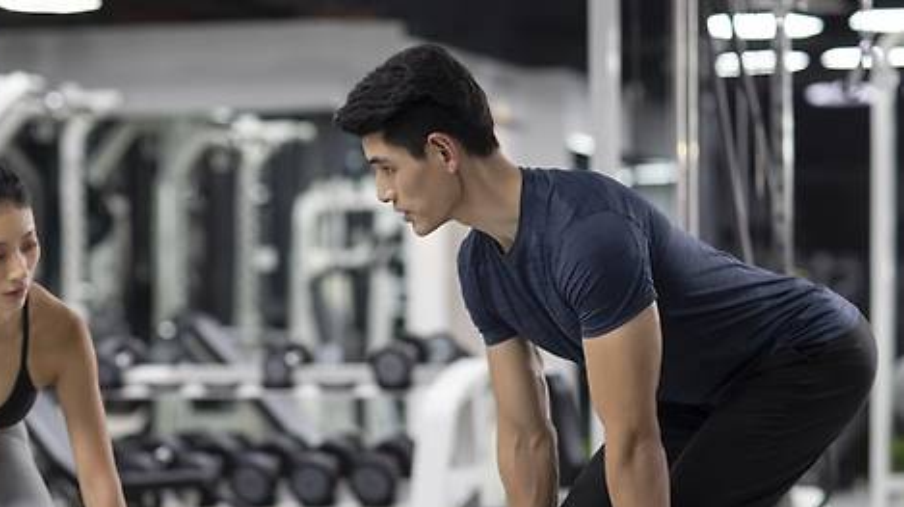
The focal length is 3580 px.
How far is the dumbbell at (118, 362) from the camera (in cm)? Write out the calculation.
Endpoints: (115, 334), (115, 389)
Real size ~ 17.9 cm
Size in pixels = 389 - 334 = 55 px
Depth = focal length * real size / size in pixels = 3580 * 17.9 / 55 = 1165.1 cm
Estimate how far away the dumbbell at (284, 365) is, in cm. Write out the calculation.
Endpoints: (262, 361), (312, 361)
Real size ~ 15.8 cm
Size in pixels = 312 - 262 = 50 px
Depth = focal length * real size / size in pixels = 3580 * 15.8 / 50 = 1131.3 cm
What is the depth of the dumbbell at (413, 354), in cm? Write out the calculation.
Endpoints: (375, 383), (455, 337)
Real size ~ 27.9 cm
Size in pixels = sqrt((455 - 375)**2 + (383 - 337)**2) = 92 px
Depth = focal length * real size / size in pixels = 3580 * 27.9 / 92 = 1085.7 cm
